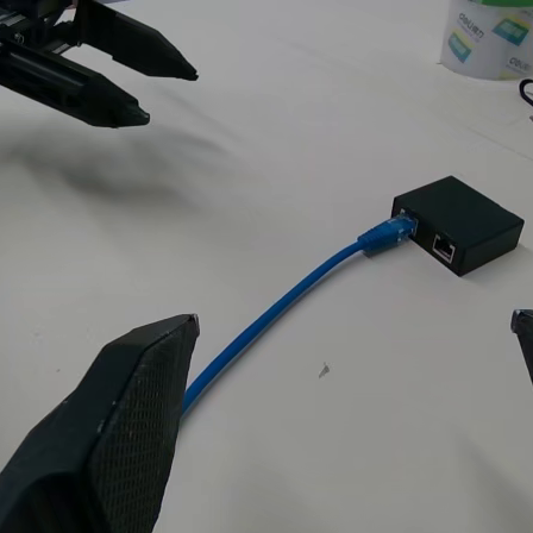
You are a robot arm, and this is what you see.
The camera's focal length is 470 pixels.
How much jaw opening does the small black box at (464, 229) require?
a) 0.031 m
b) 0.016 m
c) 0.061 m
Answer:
c
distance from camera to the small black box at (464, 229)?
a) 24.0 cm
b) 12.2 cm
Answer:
a
